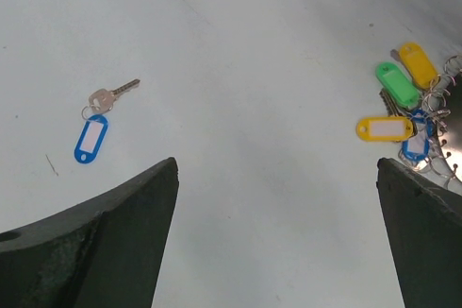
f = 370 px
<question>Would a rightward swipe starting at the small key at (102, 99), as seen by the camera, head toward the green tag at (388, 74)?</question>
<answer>yes</answer>
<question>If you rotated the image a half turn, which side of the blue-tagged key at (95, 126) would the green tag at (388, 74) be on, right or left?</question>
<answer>left</answer>
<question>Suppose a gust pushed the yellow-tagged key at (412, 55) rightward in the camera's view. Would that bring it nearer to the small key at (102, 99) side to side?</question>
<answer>no</answer>
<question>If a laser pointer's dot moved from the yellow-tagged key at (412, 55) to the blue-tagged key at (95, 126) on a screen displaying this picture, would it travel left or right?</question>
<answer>left</answer>
